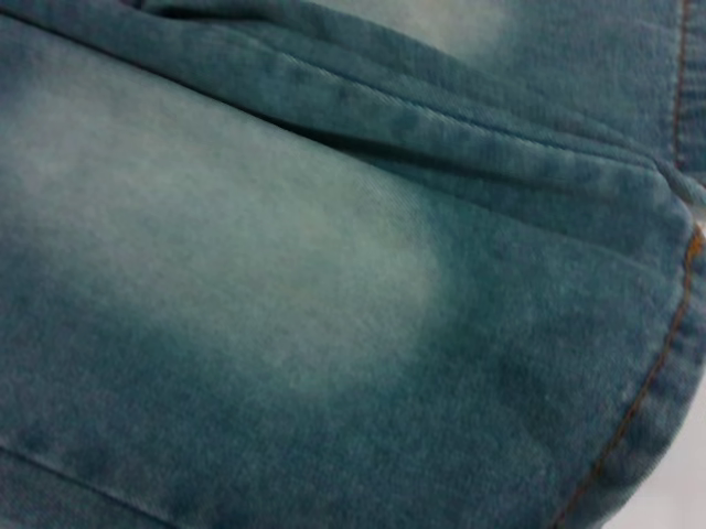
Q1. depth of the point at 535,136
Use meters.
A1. Approximately 0.218 meters

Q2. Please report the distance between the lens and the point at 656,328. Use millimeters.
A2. Approximately 219 millimeters

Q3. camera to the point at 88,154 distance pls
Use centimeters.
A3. Approximately 23.5 centimeters

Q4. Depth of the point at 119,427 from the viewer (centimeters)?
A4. Approximately 20.0 centimeters

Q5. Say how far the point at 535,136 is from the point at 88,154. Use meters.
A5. Approximately 0.153 meters

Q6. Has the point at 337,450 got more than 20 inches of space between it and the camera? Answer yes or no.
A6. No

